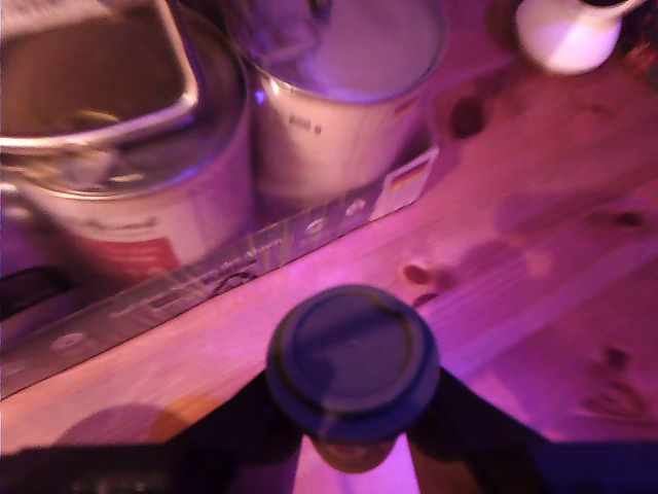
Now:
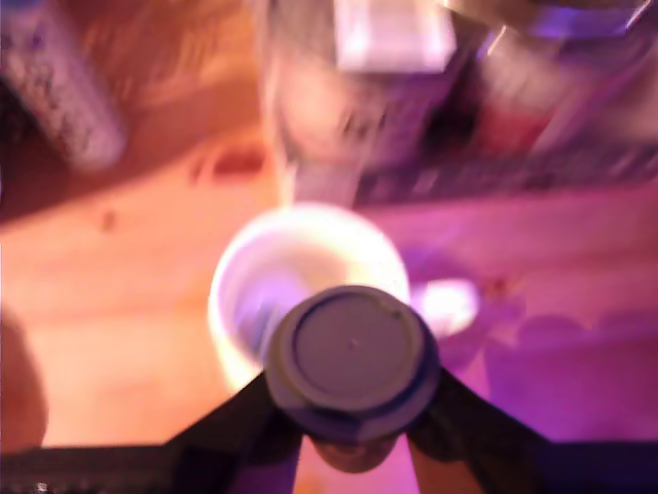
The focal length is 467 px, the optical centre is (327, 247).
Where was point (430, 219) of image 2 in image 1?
[119, 363]
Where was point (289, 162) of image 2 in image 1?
out of view
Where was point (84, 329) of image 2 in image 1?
out of view
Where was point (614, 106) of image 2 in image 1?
[273, 178]
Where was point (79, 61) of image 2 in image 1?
out of view
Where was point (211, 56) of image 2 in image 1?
out of view
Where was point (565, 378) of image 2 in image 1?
out of view
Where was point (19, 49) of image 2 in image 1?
out of view
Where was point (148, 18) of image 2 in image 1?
out of view
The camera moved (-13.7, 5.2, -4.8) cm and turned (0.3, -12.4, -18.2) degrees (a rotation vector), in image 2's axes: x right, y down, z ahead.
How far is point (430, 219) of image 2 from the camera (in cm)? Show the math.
Match in image 1: (119, 363)
Lens distortion: small
Without the rotation = (119, 363) rotated by (-0.3, 12.4, 18.2) degrees = (206, 306)
Shift in x = 206 - 430 = -224 px
Pixels from centre = 206 - 327 = -121 px
Depth = (focal length × move right - pixels from centre × move ahead) / shift = (467 × (-13.7) - (-121) × (-4.8)) / (-224) = (-6397.9 - 580.8) / (-224) = -6978.7 / (-224) = 31.2 cm
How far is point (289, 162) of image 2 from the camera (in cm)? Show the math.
Match in image 1: out of view, so can't triangulate
Depth ≈ 26.1 cm
